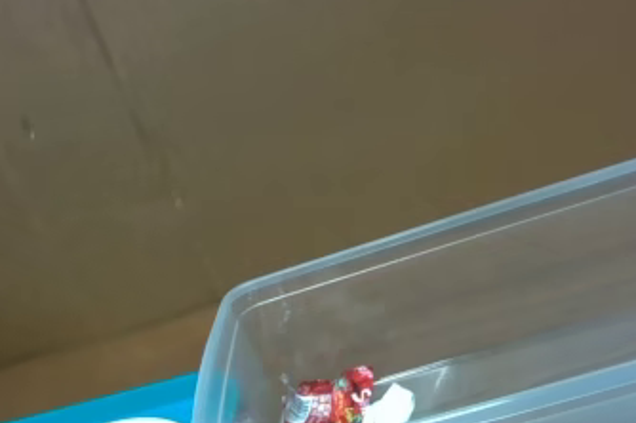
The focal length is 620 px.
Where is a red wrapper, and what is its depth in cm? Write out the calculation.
Position in the image: (324, 402)
Opposite edges: (284, 421), (370, 396)
Apparent span = √((370 - 284)² + (421 - 396)²) = 90 px
True span ≈ 5.8 cm
Distance from the camera = focal length × true span / apparent span = 620 × 5.8 / 90 = 40.0 cm
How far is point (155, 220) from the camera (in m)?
0.621
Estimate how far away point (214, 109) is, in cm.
57.2
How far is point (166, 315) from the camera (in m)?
0.668
